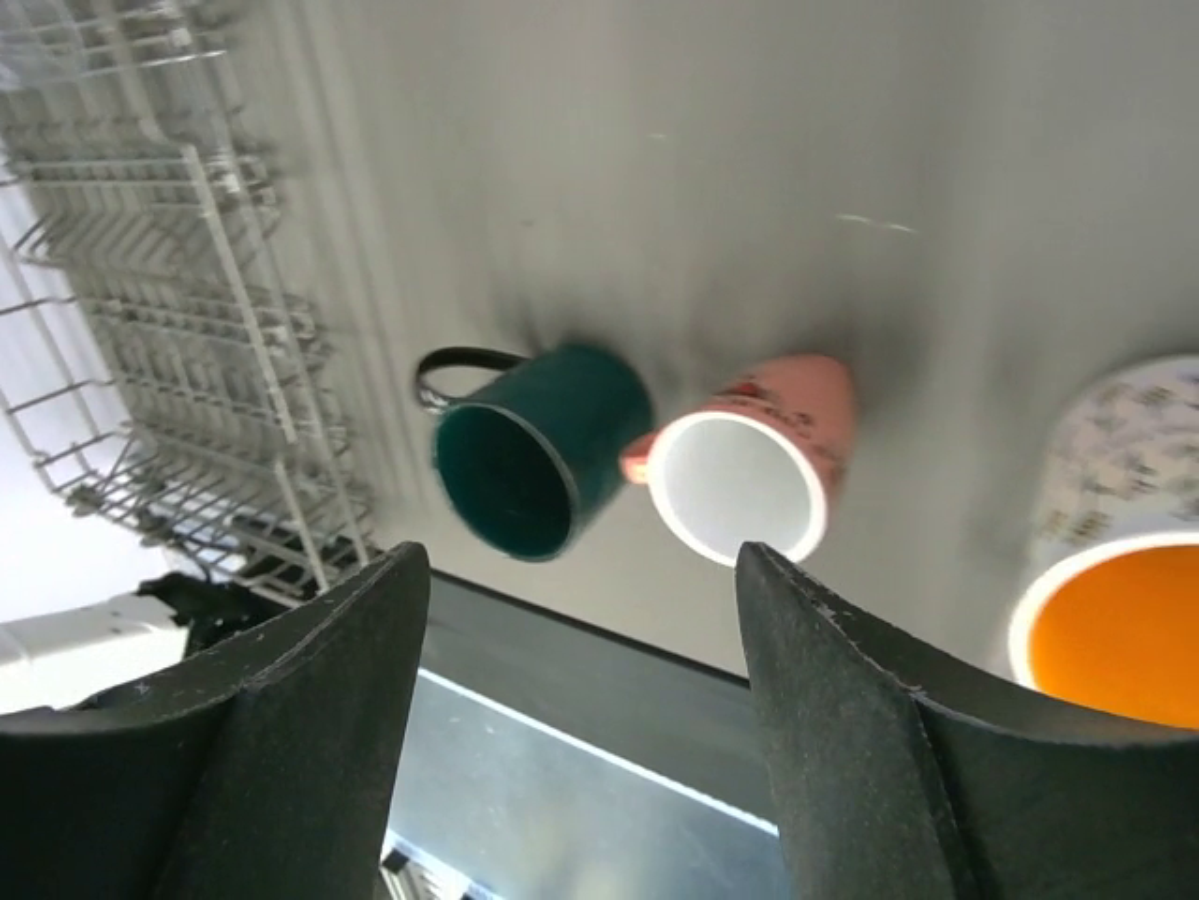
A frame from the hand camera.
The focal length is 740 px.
Q: When the pink mug at (742, 469) is pulled away from the green mug at (547, 420), which side of the pink mug at (742, 469) goes last, right or left?
A: left
Q: With x set to the pink mug at (742, 469)'s center column, would img[:, x:] contain the green mug at (547, 420)'s center?
A: no
